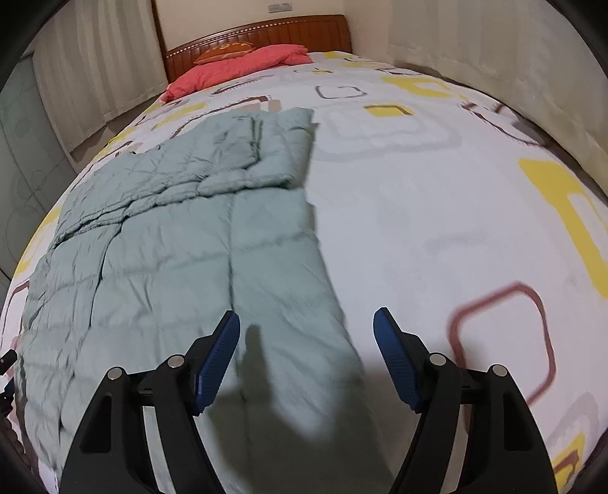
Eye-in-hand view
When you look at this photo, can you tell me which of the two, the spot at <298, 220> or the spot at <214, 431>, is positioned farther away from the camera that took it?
The spot at <298, 220>.
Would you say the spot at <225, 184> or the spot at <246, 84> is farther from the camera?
The spot at <246, 84>.
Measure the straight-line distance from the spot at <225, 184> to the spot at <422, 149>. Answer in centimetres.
Around 23.9 centimetres.
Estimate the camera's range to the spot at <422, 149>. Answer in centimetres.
Around 25.0 centimetres.
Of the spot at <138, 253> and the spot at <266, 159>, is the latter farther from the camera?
Yes.
